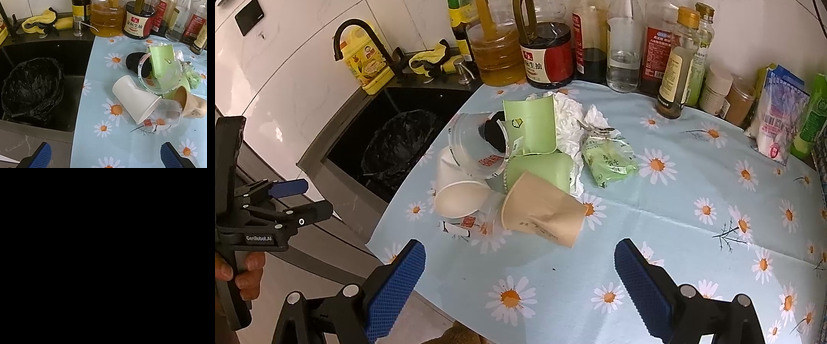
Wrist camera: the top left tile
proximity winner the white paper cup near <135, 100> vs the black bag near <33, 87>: The white paper cup
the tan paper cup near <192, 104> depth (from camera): 0.245 metres
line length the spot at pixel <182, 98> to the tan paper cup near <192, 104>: 0.026 metres
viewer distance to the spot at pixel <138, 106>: 0.247 metres
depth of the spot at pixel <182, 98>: 0.259 metres
